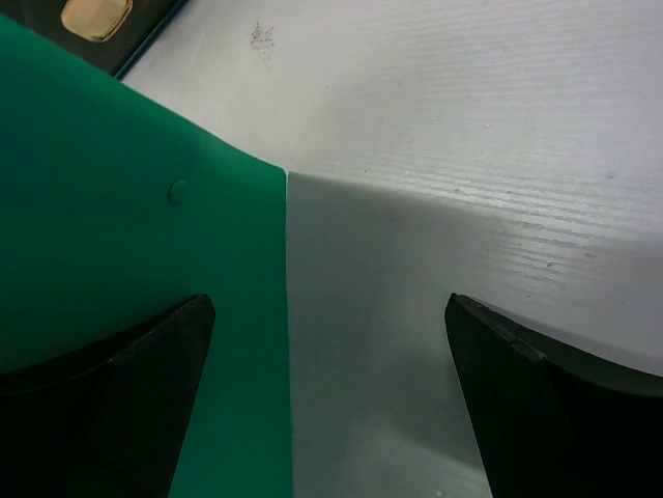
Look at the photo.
What distance is the spot at pixel x=348, y=341 from the camera at?
A: 44.6 cm
B: 16.3 cm
C: 27.0 cm
D: 9.8 cm
Answer: B
The spot at pixel x=84, y=298 or the spot at pixel x=326, y=217, farther from camera?
A: the spot at pixel x=84, y=298
B: the spot at pixel x=326, y=217
Answer: B
Need depth of the spot at pixel x=390, y=315 from the camera.
A: 9.4 cm
B: 25.2 cm
C: 41.3 cm
D: 15.4 cm
Answer: D
is the camera less than 5 cm away from the spot at pixel x=101, y=311
A: Yes
B: No
Answer: B
how far between the spot at pixel x=84, y=298 and the spot at pixel x=101, y=311
Answer: 0.6 cm
